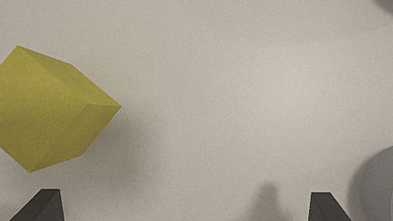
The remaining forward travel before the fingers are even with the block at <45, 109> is 8 mm.
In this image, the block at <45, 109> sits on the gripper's left.
